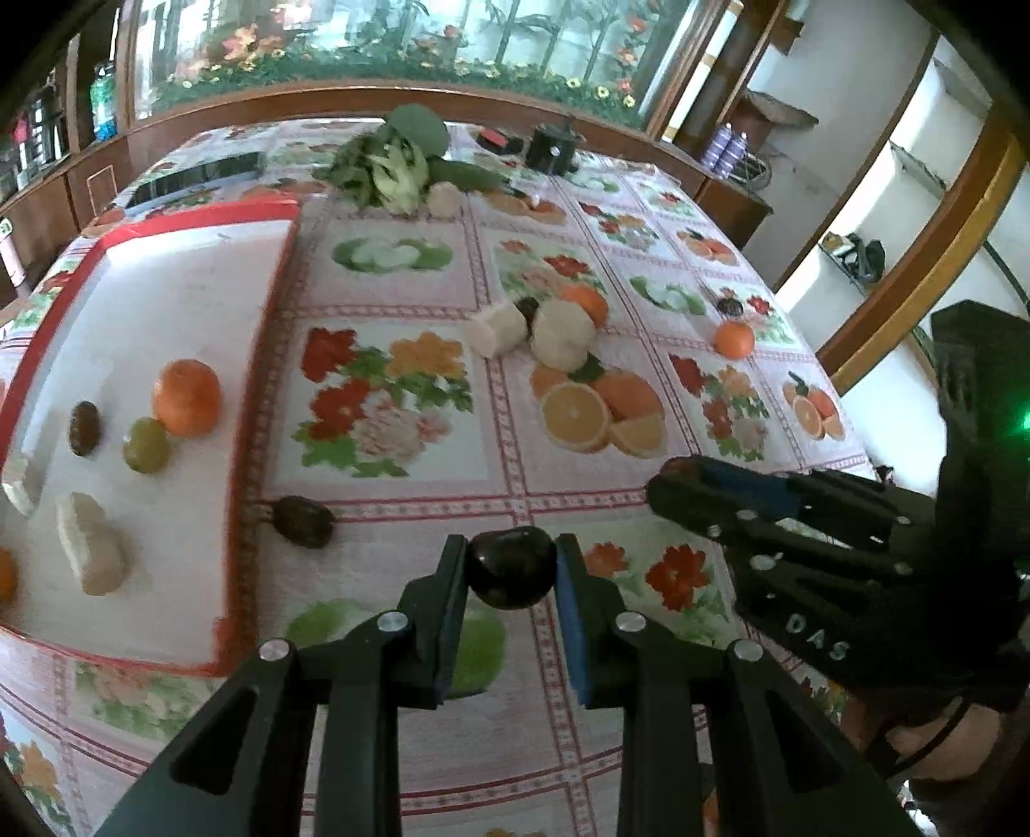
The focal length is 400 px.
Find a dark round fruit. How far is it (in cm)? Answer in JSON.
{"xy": [512, 567], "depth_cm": 10.9}
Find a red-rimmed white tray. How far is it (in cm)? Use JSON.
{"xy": [252, 364], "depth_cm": 14.5}
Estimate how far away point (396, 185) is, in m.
0.258
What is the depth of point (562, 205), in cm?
37.0
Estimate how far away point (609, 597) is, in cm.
8.9
